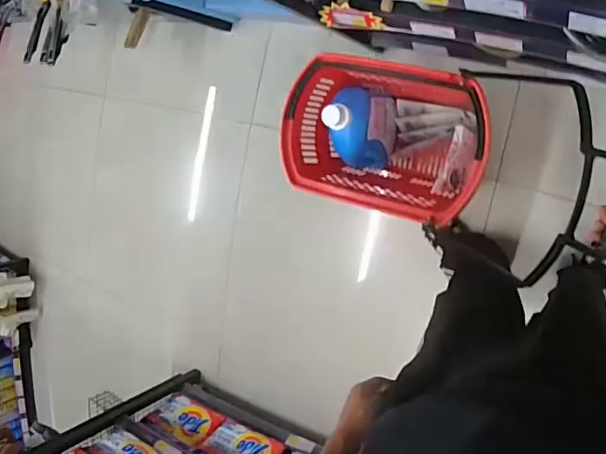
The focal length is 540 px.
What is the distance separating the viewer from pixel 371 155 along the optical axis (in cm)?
133.9

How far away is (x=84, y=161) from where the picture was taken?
2324 millimetres

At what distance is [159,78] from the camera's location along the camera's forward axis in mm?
1959

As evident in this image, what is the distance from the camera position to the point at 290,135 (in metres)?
1.249

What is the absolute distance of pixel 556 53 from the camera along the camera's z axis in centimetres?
92.9
